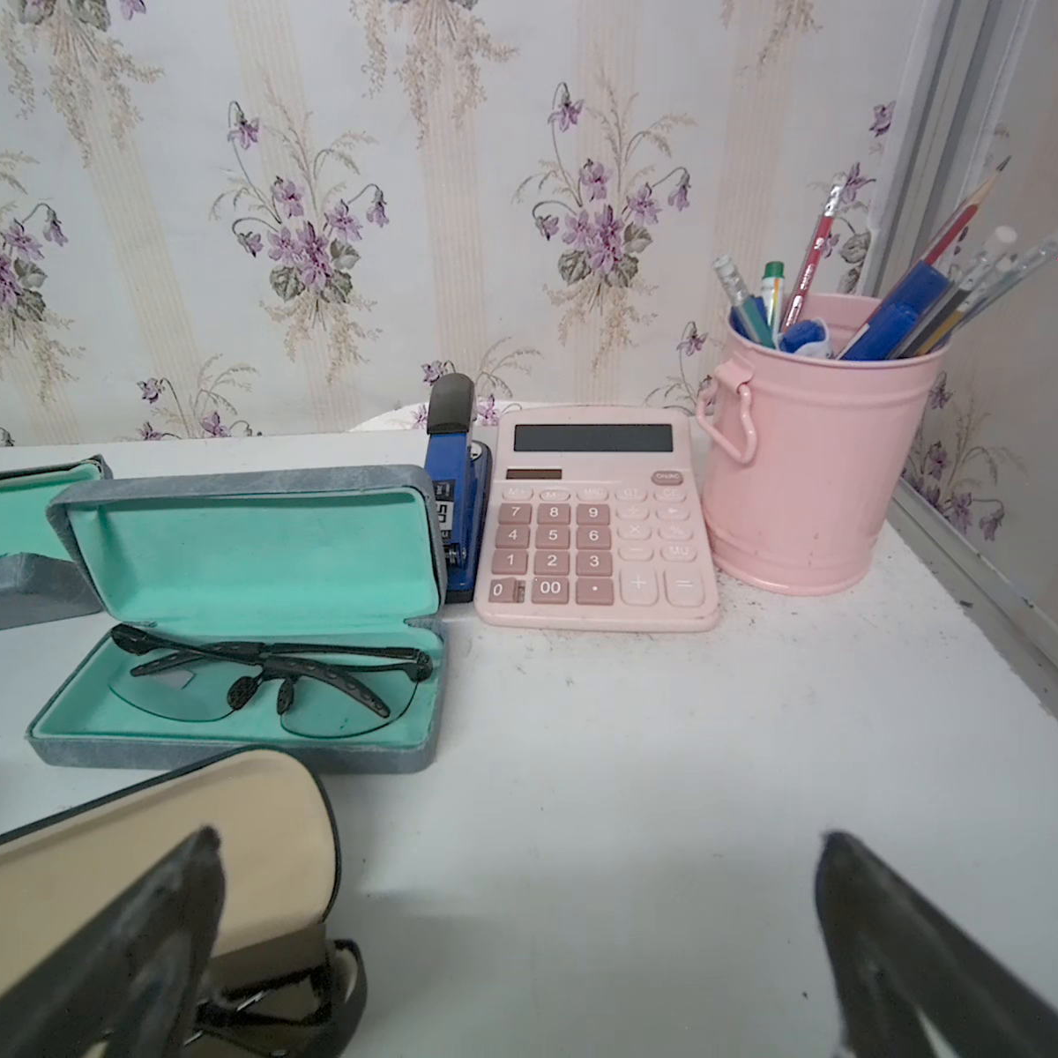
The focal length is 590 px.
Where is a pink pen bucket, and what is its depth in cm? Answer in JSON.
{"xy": [808, 460], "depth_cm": 27.3}
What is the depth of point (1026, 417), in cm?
34.8
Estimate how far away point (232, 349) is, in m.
0.49
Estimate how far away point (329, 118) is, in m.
0.41
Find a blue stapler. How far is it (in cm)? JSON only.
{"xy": [455, 495], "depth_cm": 33.3}
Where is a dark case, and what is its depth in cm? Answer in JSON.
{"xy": [5, 914], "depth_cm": 17.2}
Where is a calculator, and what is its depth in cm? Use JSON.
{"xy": [596, 522], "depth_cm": 34.2}
